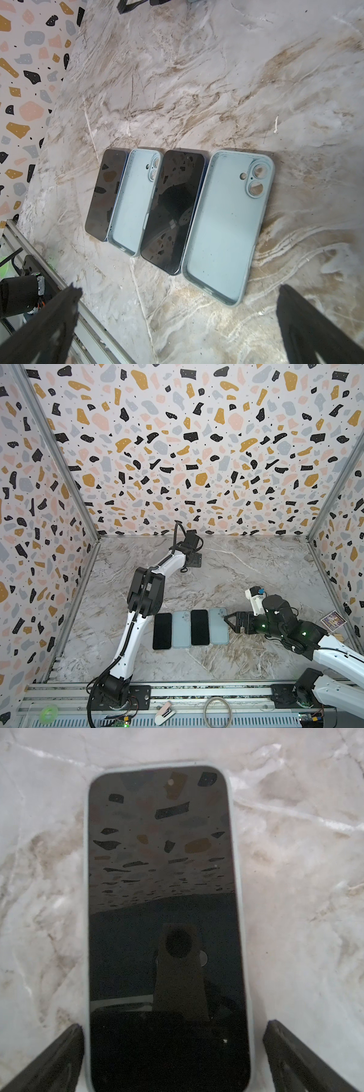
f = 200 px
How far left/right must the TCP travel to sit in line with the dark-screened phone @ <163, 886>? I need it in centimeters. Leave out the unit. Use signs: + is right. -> -0.4
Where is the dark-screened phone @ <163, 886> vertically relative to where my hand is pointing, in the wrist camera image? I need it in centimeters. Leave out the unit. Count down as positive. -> -5.5
